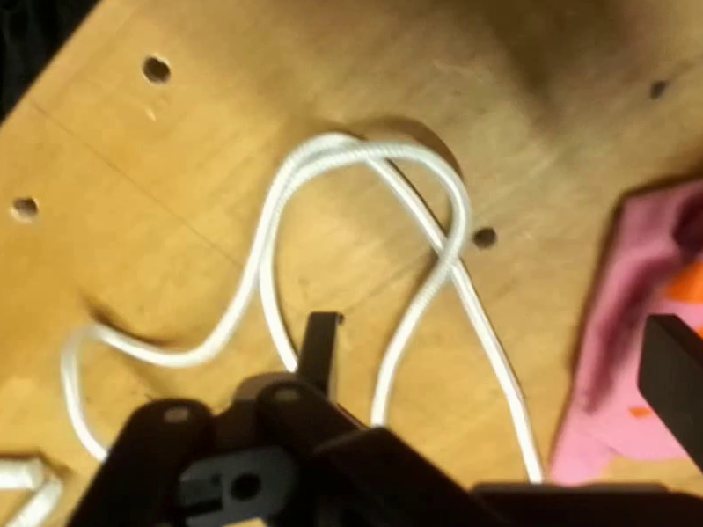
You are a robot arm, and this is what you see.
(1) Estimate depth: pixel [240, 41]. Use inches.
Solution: 8.2 in
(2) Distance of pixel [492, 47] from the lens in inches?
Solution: 8.0 in
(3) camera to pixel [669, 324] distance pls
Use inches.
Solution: 5.9 in
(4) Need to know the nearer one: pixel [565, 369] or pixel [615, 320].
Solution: pixel [615, 320]
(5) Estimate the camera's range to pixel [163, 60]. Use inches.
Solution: 8.4 in
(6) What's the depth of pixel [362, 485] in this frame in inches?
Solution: 3.5 in
